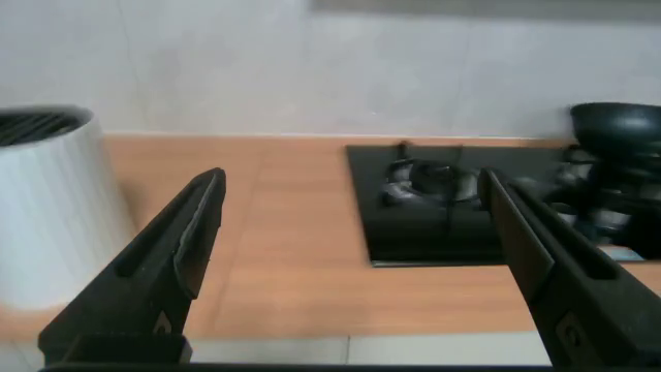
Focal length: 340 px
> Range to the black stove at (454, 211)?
0.58 meters
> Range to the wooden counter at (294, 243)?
0.49 meters
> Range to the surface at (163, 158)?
0.73 meters
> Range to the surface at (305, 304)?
0.40 meters
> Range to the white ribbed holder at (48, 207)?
0.35 meters
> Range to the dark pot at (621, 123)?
0.63 meters
